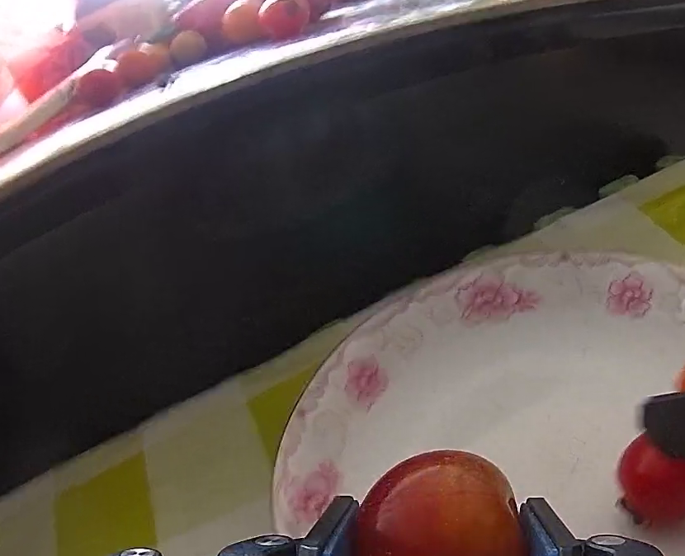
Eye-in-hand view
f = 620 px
> Find the depth of the red-orange plum near (442, 534). Report lengths in mm. Number only. Answer missing if you can't see it.
117
> So how far away from us is the surface at (49, 525) in this picture? Report lengths in mm. Number only.
257
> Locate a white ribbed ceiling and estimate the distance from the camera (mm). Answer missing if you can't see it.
missing
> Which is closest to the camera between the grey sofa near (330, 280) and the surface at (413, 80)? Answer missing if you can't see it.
missing
> Depth to the surface at (569, 314), please. Report lengths in mm. Number only.
239
> What distance separates the red fruit near (660, 482) from the camera? Report lengths in mm. Number only. Answer missing if you can't see it.
152
